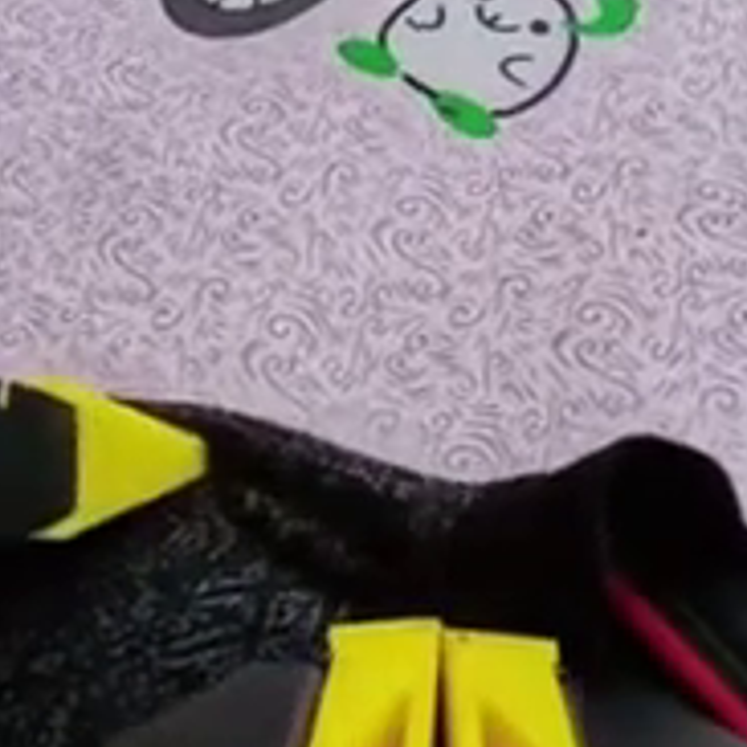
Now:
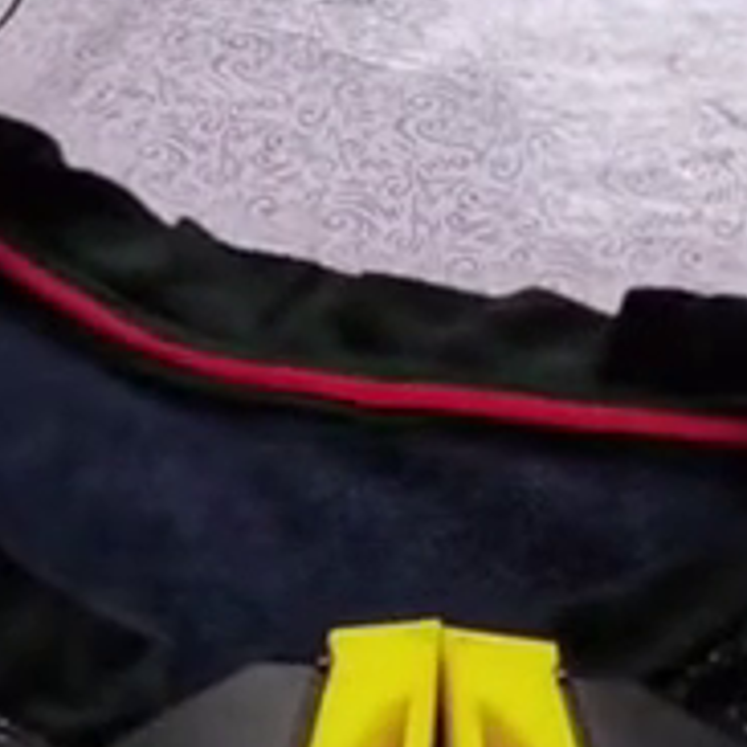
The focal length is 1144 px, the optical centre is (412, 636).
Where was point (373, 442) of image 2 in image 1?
out of view
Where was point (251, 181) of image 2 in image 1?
out of view
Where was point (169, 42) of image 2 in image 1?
out of view
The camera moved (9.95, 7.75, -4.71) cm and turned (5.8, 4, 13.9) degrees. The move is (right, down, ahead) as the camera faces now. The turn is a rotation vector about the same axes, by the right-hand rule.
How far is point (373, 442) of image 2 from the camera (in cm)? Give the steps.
In image 1: out of view, so can't triangulate
Depth by eye: about 19.0 cm
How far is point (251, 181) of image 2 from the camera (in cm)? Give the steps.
In image 1: out of view, so can't triangulate
Depth by eye: about 22.6 cm
